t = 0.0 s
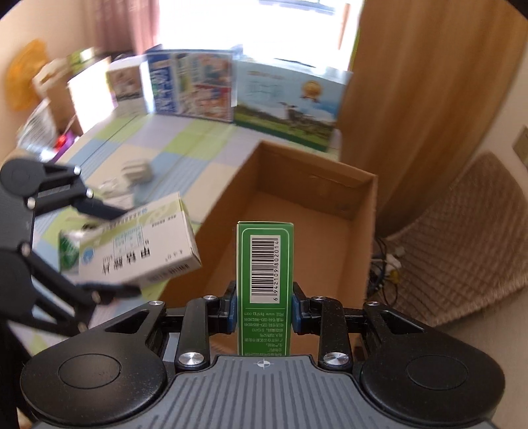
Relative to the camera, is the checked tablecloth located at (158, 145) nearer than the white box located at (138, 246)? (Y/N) N
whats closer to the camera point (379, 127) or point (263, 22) point (379, 127)
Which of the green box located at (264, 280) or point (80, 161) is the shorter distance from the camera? the green box located at (264, 280)
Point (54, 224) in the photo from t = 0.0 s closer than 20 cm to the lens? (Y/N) N
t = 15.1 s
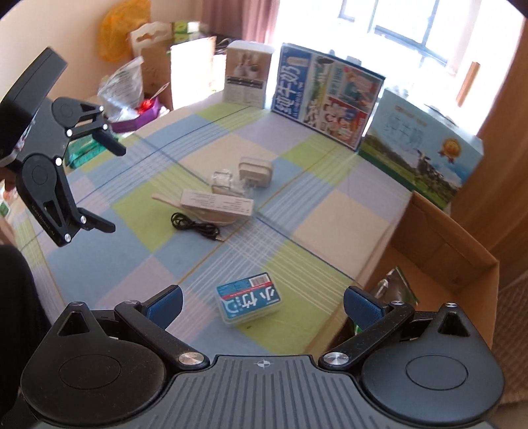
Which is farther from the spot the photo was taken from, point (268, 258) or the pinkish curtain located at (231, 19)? the pinkish curtain located at (231, 19)
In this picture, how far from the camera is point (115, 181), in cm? 46.6 cm
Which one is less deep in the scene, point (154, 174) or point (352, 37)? point (154, 174)
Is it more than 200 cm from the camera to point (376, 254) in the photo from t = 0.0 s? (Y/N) N
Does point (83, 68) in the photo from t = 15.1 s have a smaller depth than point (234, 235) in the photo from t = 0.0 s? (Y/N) N
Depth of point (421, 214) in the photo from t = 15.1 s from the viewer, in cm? 33.8 cm
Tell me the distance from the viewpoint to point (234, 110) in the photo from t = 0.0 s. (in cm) 62.6 cm
